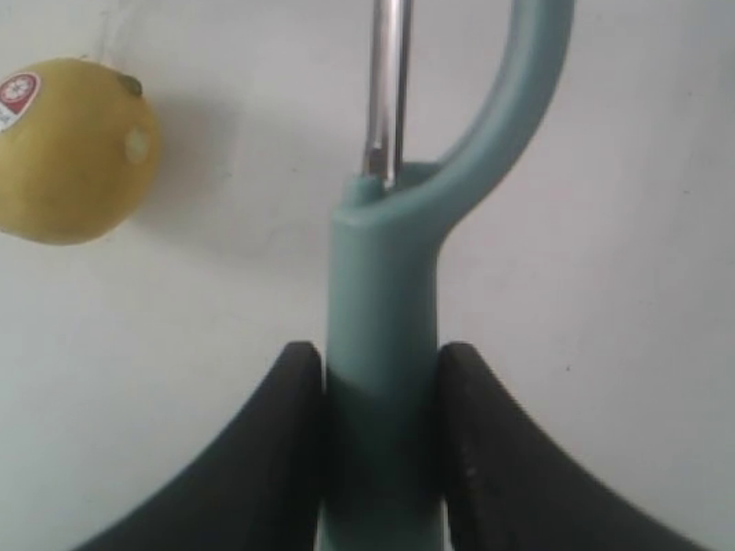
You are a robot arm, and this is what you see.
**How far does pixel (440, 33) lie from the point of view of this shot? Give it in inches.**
Roughly 10 inches from the viewpoint.

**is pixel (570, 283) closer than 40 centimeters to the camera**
yep

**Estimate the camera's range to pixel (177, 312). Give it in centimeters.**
I'd say 28 centimeters.

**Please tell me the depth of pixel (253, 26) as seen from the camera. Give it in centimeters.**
Roughly 25 centimeters.

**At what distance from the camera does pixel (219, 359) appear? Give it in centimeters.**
Estimated at 28 centimeters.

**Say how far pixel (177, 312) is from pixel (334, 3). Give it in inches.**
I get 5 inches.

